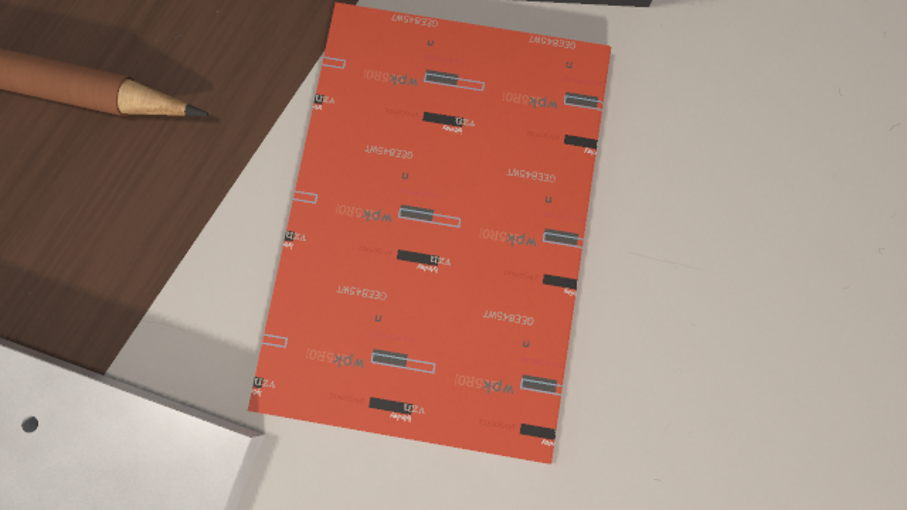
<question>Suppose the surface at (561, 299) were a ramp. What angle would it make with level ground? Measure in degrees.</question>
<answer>0 deg</answer>
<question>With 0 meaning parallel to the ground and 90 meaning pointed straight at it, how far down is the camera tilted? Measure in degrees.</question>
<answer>80 deg</answer>
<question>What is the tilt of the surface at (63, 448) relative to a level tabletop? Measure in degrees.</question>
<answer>0 deg</answer>
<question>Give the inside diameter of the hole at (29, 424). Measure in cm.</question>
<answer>0.7cm</answer>
